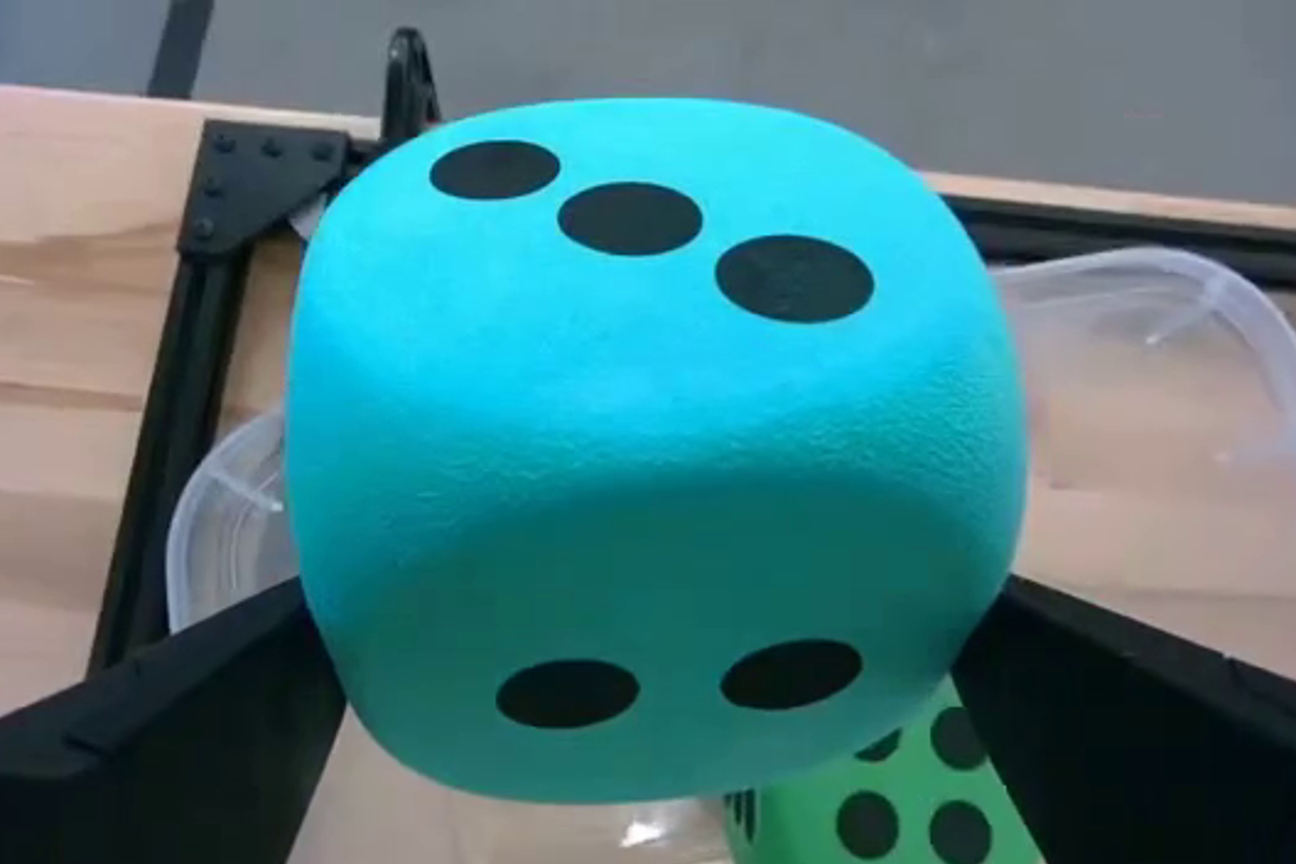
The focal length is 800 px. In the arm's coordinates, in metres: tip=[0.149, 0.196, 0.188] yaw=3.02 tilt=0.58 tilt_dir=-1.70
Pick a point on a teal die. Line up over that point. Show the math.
Teal die: pixel (649, 443)
Where the gripper would land: (654, 587)
Error right in the image: about -0.004 m
Error up in the image: about 0.010 m
Image right, in the arm's axes = (cos(yaw), sin(yaw)) = (cos(3.02), sin(3.02)) = (-0.993, 0.121)
Image up, in the arm's axes = (-sin(yaw), cos(yaw)) = (-0.121, -0.993)
Move = error right * image right + error up * image up = -0.004 * (-0.993, 0.121) + 0.010 * (-0.121, -0.993) = (0.003, -0.010) m
New position = tip + move = (0.149, 0.196) + (0.003, -0.010) = (0.152, 0.186) m
Distance to move = sqrt(0.003^2 + (-0.010)^2) = 0.010 m
Already lined up (within 0.02 m)? 0.010 < 0.02, so yes
